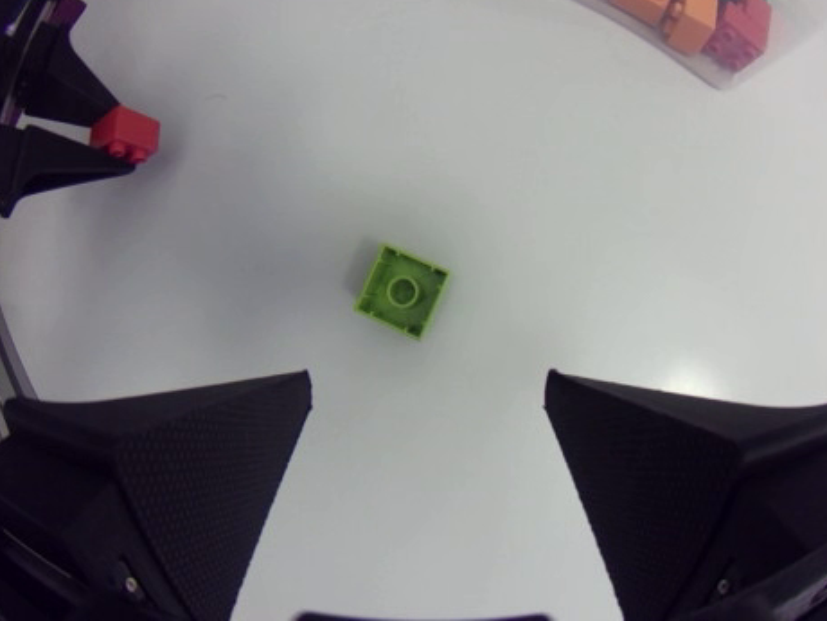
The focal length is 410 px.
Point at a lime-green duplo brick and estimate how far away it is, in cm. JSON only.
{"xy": [403, 287], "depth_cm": 17.5}
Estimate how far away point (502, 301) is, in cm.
18.4
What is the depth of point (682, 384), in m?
0.170
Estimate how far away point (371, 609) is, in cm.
17.8
